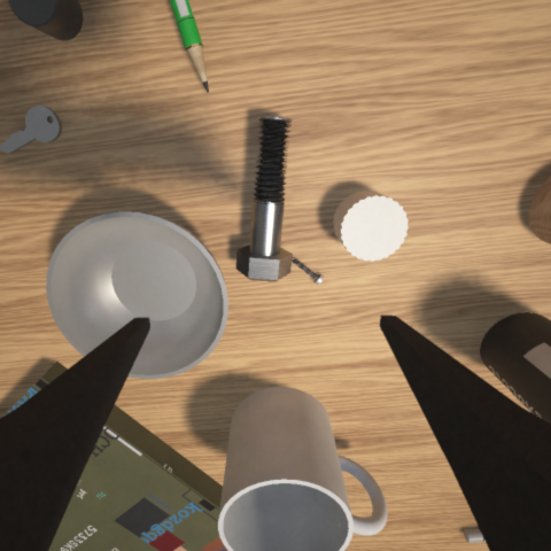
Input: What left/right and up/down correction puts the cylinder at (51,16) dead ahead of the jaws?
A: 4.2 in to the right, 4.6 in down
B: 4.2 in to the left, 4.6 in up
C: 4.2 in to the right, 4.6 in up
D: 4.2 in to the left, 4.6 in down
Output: B: 4.2 in to the left, 4.6 in up
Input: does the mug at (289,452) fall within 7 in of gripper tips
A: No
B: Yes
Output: B: Yes
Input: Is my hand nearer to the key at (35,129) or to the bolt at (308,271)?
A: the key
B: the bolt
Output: B: the bolt
